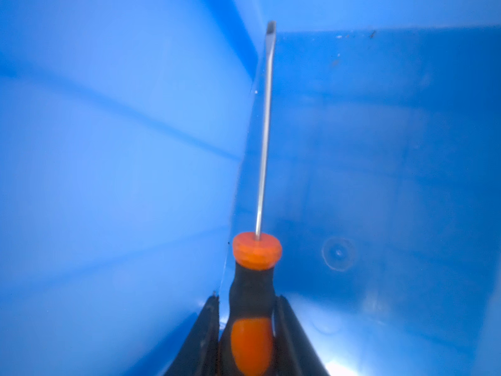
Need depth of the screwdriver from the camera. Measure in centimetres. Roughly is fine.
7 cm
